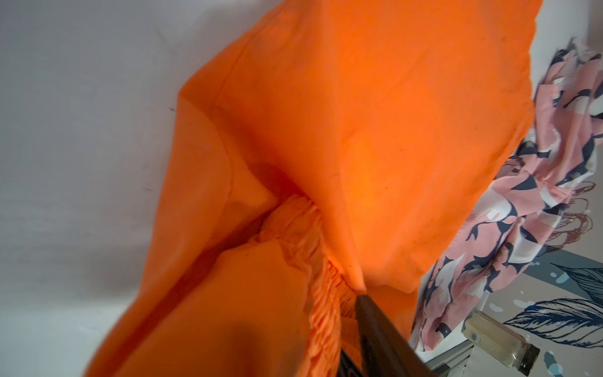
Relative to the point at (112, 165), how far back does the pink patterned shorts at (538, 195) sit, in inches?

Estimated 10.2 in.

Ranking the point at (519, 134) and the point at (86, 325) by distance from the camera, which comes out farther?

The point at (519, 134) is farther.

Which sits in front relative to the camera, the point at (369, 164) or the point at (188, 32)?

Closer: the point at (188, 32)

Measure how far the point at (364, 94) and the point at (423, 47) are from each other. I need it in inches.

roughly 2.4 in

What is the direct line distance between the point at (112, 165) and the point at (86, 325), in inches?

Just about 2.7 in.

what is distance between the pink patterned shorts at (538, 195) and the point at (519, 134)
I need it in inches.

It comes to 4.4 in.

